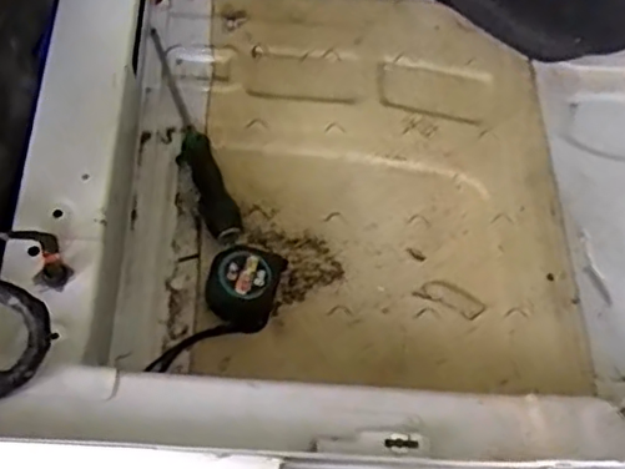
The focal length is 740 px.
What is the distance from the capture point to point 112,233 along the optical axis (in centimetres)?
61.8

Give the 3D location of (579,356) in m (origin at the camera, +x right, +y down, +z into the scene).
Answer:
(0.240, 0.109, 0.696)

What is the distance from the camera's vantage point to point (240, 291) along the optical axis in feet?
2.15

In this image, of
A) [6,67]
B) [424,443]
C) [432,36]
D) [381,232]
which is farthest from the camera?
[432,36]

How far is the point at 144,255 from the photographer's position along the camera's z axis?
27.27 inches

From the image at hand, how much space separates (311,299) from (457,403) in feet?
0.62

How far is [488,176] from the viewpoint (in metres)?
0.78

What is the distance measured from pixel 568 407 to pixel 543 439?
0.03 meters

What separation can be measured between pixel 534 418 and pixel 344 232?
259mm

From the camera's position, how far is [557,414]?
0.57 metres

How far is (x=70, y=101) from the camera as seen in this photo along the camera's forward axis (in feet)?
2.20

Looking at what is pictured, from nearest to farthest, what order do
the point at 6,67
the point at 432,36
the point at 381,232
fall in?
the point at 6,67 → the point at 381,232 → the point at 432,36

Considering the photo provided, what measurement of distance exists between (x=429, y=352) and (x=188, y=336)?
22.0cm

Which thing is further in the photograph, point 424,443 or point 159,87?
point 159,87

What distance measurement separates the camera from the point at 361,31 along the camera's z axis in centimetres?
83.7

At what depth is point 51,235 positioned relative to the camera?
58.6 centimetres

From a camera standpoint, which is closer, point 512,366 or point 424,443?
point 424,443

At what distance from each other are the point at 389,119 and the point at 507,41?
17.4 centimetres

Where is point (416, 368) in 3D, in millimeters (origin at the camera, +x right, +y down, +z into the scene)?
(92, 121, 684)

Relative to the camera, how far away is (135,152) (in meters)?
0.73

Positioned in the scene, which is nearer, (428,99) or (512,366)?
(512,366)

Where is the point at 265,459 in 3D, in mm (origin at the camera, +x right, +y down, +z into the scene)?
(-33, 154, 513)

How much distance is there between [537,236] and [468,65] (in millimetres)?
214
